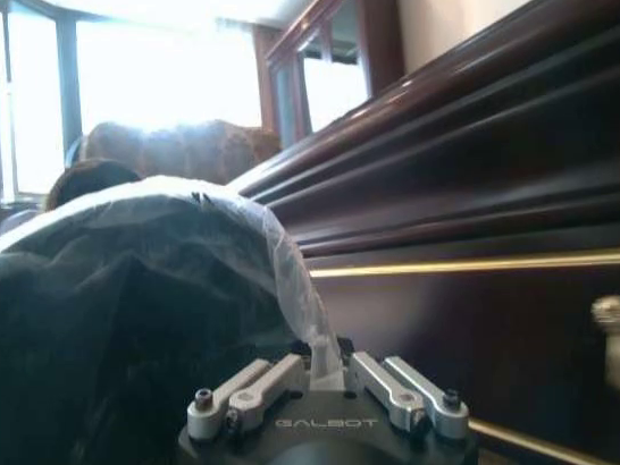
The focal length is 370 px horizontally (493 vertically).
Compared with the spot at (5, 84), is the spot at (619, 149) closer to the camera? (yes/no)

yes

Depth check: is the spot at (450, 69) in front of the pale plastic bag liner near (292, 280) from the camera's point of view? (yes/no)

no

Depth of the spot at (354, 66) from the viewer (cm)?

292 centimeters

